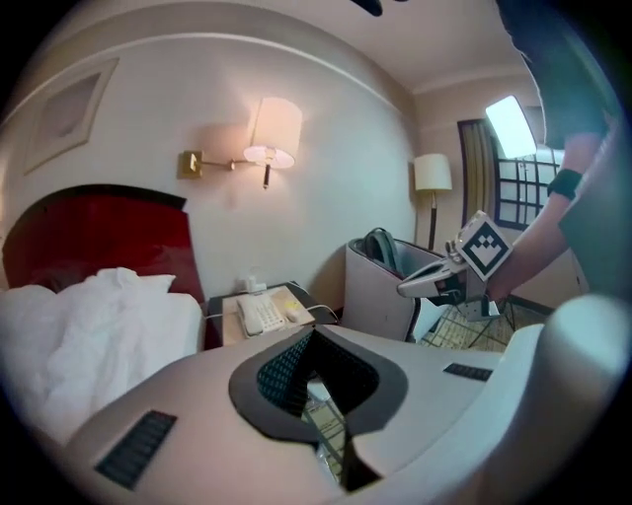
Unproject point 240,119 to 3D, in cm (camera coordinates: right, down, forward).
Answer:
(-37.6, -69.2, 60.3)

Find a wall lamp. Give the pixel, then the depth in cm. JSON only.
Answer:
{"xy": [272, 133], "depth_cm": 51.4}

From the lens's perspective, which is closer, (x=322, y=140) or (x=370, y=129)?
(x=322, y=140)

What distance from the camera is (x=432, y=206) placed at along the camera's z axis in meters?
1.464

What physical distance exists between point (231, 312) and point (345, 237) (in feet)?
2.954

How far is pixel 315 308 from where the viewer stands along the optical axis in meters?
0.666

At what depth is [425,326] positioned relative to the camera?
2.244ft

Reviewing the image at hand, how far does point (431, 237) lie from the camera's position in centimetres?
154.9

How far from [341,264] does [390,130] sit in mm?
1505

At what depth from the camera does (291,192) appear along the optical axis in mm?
849

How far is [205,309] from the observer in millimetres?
658

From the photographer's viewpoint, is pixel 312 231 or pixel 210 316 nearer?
pixel 210 316

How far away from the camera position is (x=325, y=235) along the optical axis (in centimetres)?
103.2

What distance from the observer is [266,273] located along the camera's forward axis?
0.867 m

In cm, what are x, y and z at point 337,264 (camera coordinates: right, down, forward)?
(20.2, 12.0, 114.6)

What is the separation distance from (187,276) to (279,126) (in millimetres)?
830

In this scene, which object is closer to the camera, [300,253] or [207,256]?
[207,256]

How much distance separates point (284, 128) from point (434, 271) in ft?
2.390
